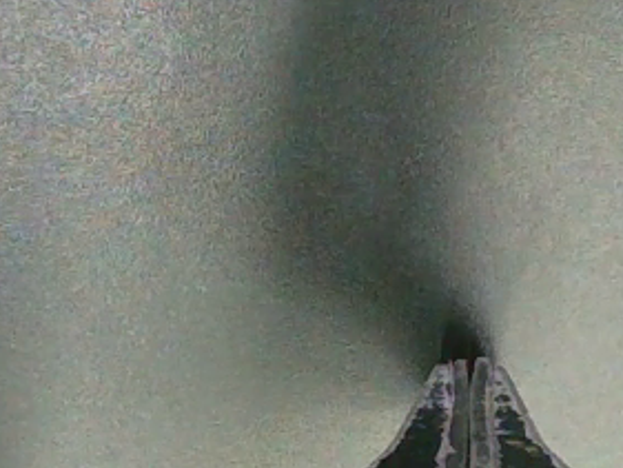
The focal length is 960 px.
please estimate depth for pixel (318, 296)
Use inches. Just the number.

5.6

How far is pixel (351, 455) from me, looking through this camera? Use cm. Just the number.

15.6

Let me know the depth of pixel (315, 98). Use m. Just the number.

0.130

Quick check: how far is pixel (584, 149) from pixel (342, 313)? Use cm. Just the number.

4.3

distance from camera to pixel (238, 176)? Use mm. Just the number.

135

